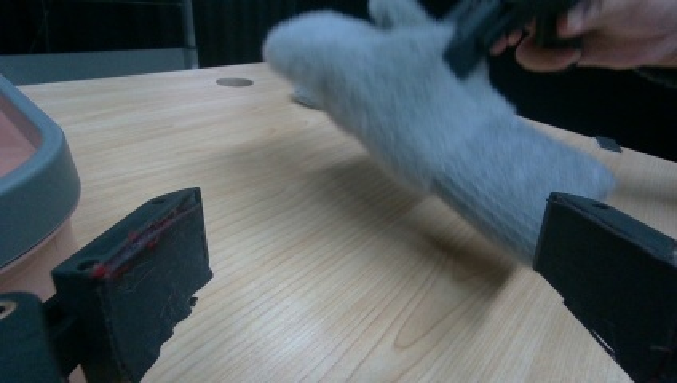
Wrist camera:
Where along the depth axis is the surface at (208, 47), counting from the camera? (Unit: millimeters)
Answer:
1320 millimeters
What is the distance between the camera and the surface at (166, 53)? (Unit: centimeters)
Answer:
123.3 centimeters
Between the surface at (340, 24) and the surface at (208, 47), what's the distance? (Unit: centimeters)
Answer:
129.3 centimeters
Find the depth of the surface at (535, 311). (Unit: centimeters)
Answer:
17.5 centimeters
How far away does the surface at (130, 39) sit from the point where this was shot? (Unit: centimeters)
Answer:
123.6 centimeters
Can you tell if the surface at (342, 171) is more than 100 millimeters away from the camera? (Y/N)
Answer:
Y
